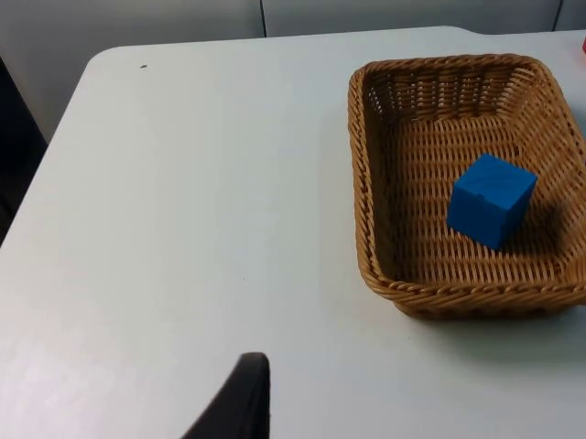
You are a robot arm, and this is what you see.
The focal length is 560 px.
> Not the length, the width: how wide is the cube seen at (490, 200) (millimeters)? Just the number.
67
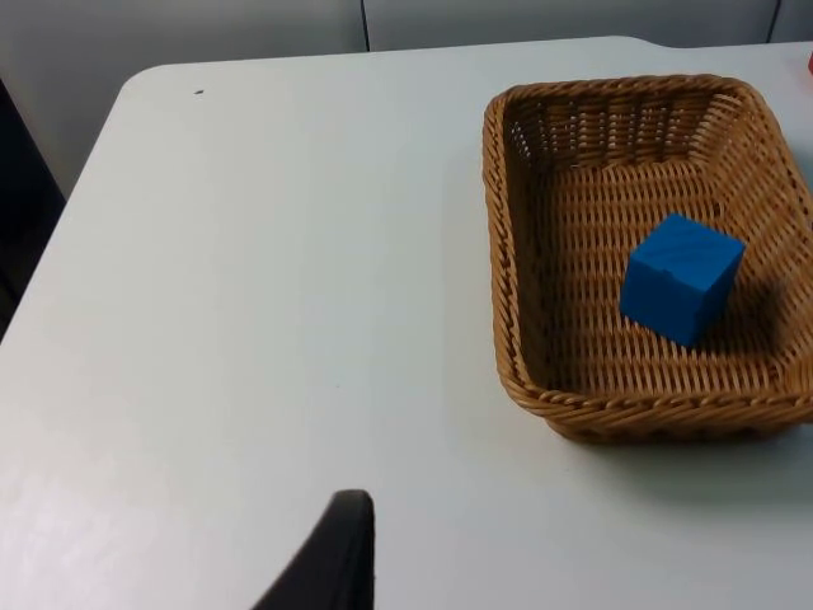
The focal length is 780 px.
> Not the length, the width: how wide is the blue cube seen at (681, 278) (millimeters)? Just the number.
67
